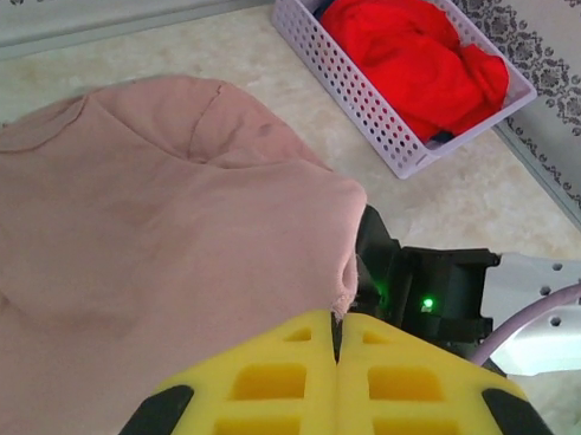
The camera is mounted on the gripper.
If we only count the gripper's forward direction, how far is the pink cloth at x=107, y=270 from the fingertips? Measure in inches. Just the number. -> 10.0
does the tool need to go right to center on the pink cloth at x=107, y=270 -> no
